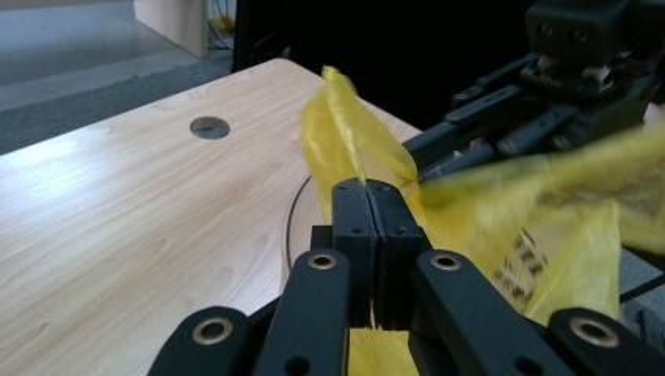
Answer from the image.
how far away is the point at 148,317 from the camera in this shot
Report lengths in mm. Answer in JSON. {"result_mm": 257}
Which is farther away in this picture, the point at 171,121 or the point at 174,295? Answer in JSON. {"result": "point at 171,121"}
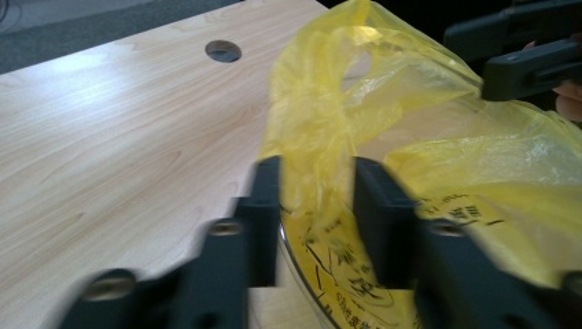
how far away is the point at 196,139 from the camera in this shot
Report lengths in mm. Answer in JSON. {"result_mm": 314}
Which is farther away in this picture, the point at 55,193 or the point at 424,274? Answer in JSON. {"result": "point at 55,193"}
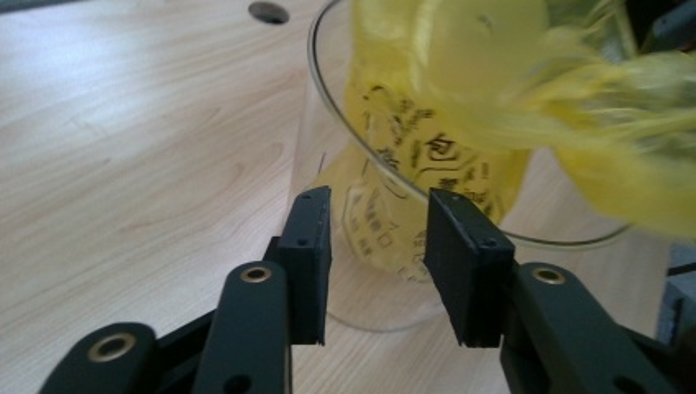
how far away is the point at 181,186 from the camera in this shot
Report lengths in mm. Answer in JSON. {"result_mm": 266}
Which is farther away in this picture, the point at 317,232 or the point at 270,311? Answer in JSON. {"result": "point at 317,232"}
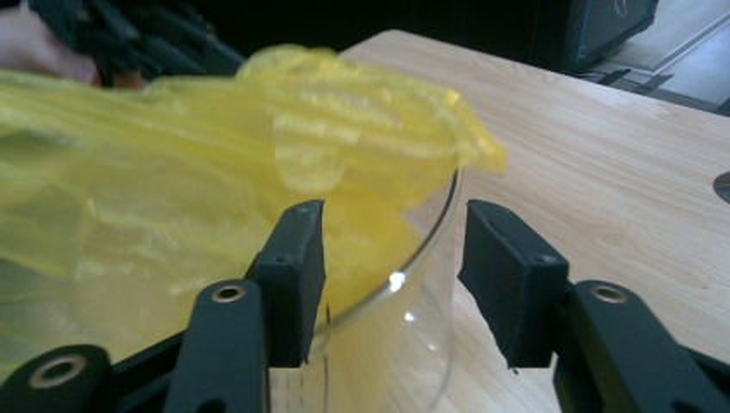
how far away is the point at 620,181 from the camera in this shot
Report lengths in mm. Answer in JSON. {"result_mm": 314}
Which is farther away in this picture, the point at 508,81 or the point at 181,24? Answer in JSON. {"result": "point at 508,81"}
